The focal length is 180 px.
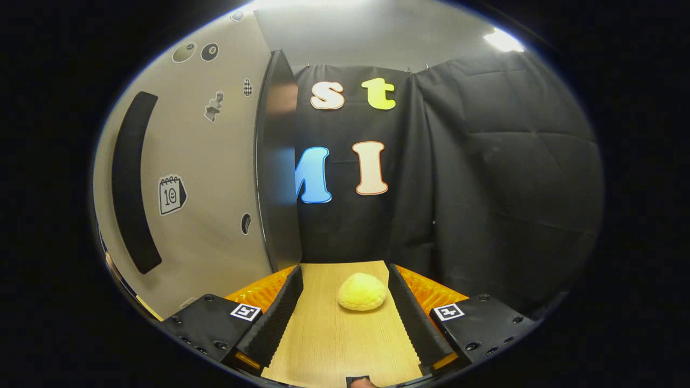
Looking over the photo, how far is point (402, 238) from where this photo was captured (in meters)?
0.866

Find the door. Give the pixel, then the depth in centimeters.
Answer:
(210, 178), 18.5 centimeters

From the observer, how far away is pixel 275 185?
401mm

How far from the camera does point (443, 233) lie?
2.369 feet

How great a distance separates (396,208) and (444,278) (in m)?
0.500

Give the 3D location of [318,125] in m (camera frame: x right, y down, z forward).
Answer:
(-0.137, -0.412, 0.793)

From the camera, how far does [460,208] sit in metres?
0.658

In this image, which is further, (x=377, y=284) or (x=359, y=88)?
(x=359, y=88)

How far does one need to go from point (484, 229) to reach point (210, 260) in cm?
87.5

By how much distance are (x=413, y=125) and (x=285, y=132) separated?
669 mm

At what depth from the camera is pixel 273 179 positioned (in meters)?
0.390

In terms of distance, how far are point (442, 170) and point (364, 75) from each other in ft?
2.610

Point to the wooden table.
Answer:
[334, 339]

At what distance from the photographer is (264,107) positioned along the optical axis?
0.984ft

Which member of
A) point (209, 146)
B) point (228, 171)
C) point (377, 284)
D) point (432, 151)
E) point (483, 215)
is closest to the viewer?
point (209, 146)

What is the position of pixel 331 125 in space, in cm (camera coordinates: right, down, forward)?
(-7.5, -41.4, 80.1)

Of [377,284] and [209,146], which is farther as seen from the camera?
[377,284]

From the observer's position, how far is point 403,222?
33.61 inches

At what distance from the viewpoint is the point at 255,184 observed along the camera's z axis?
0.322m
